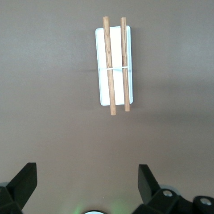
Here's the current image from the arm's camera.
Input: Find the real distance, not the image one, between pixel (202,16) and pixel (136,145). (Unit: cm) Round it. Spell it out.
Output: Forty-four centimetres
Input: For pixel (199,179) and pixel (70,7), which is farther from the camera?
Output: Pixel (199,179)
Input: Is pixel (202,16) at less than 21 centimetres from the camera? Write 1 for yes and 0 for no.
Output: 0
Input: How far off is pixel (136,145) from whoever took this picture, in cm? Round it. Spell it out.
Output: Sixty-one centimetres
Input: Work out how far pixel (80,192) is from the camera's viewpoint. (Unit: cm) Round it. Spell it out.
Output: Sixty-six centimetres
